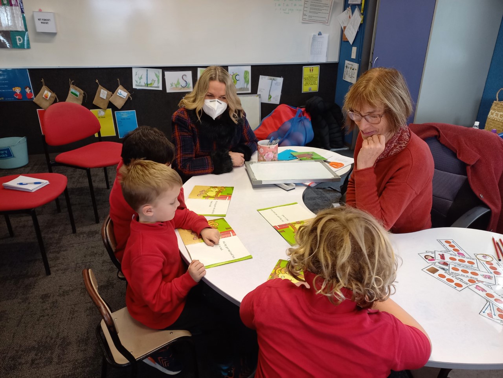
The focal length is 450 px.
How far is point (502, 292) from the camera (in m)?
1.351
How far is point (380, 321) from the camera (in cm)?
111.1
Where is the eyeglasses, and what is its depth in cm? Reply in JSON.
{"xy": [367, 117], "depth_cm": 162.3}
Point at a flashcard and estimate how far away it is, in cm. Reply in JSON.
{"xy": [472, 273], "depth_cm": 142.6}
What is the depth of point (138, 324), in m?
1.581
